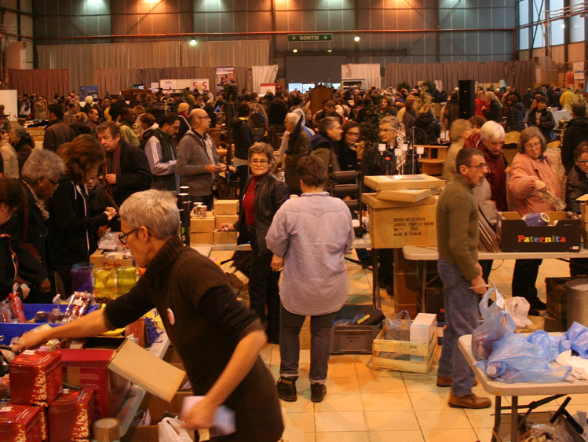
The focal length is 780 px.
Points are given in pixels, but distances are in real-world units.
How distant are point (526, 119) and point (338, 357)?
38.4 feet

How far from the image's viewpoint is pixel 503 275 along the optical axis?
7.01 metres

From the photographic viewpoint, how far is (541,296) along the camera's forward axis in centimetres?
634

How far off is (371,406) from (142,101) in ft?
33.6

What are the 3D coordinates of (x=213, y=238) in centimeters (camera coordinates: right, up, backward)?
(-57, -13, -557)

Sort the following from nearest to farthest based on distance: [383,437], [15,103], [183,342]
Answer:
1. [183,342]
2. [383,437]
3. [15,103]

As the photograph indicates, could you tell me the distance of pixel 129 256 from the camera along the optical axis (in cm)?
465

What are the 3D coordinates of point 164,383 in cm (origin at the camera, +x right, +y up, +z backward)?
(-39, -49, -234)

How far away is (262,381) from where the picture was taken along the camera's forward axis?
2263 mm

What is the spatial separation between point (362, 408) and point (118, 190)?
8.23ft

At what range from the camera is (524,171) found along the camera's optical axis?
531cm

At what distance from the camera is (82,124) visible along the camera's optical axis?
7940 millimetres

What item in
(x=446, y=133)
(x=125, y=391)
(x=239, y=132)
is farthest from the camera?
(x=446, y=133)

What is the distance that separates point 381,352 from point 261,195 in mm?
1253

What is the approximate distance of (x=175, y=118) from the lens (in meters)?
7.14

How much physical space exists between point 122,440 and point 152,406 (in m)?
0.52

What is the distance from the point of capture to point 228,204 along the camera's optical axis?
5620mm

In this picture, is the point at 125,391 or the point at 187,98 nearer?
the point at 125,391

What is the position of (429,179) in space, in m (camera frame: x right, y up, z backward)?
(0.94, 0.29, -5.39)

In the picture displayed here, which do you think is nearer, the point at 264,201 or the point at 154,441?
the point at 154,441

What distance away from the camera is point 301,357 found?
17.0 feet

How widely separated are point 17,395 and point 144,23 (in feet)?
94.3

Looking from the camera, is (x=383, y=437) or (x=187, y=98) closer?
(x=383, y=437)
